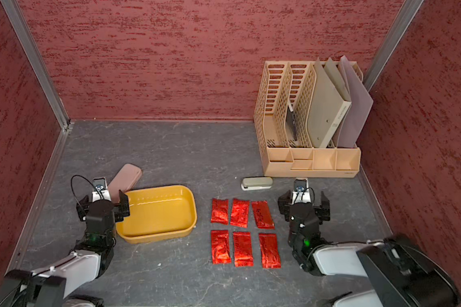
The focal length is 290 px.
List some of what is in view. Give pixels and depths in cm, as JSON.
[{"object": "lilac file folder", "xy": [351, 131], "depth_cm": 102.8}]
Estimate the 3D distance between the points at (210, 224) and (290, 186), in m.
0.325
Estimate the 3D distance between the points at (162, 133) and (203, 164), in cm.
22.6
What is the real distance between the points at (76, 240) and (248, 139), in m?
0.739
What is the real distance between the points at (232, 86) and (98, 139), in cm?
57.1
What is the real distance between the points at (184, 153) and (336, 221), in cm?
57.7
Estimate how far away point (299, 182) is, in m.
0.784
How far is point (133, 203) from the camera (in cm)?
97.3
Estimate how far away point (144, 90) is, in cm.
115.7
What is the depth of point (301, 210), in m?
0.719
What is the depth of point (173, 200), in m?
0.993
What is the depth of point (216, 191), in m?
1.028
